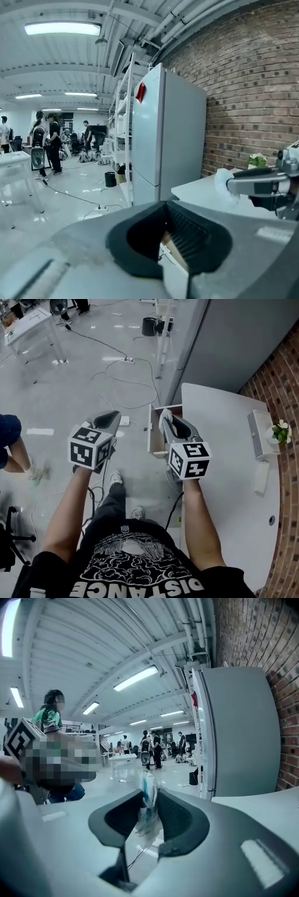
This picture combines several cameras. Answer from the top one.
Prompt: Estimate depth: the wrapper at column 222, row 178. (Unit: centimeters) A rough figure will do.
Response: 16 cm

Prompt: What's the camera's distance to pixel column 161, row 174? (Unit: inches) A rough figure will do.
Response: 28 in

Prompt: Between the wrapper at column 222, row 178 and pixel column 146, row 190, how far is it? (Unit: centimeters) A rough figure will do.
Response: 70 cm

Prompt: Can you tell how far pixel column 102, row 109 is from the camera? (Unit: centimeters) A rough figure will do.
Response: 419 cm

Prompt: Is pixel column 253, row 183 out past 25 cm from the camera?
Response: no

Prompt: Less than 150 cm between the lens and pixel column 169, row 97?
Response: yes

